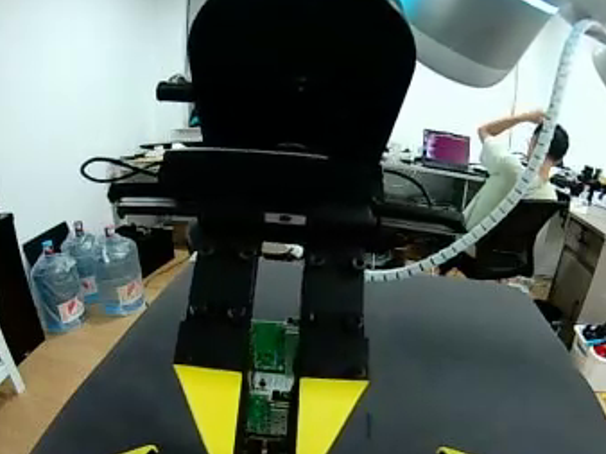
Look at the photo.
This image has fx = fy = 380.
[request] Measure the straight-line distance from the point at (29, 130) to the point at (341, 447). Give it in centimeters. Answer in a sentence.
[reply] The actual distance between the point at (29, 130) and the point at (341, 447) is close to 235.7 centimeters.
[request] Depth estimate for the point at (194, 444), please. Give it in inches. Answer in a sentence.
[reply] The camera is separated from the point at (194, 444) by 12.4 inches.
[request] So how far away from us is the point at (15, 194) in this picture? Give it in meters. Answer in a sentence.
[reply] In this image, the depth of the point at (15, 194) is roughly 1.717 meters.
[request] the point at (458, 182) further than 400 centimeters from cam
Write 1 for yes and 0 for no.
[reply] 0
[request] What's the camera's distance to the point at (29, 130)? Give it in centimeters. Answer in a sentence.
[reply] The point at (29, 130) lies at roughly 177.4 centimeters from the camera.
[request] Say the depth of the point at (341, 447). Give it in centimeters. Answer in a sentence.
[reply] The point at (341, 447) has a depth from the camera of 31.9 centimeters.
